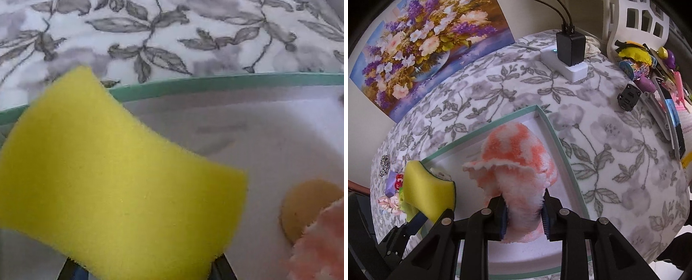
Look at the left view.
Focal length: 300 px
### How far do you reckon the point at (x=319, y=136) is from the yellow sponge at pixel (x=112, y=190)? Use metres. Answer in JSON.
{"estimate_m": 0.173}

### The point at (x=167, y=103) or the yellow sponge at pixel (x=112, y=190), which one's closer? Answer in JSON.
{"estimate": "yellow sponge at pixel (x=112, y=190)"}

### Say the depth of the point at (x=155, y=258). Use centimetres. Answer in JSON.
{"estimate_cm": 10.1}

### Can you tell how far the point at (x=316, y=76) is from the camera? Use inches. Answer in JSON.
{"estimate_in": 8.1}

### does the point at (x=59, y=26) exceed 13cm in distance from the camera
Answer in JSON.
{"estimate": true}

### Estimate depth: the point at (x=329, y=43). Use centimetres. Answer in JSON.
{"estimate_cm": 26.9}

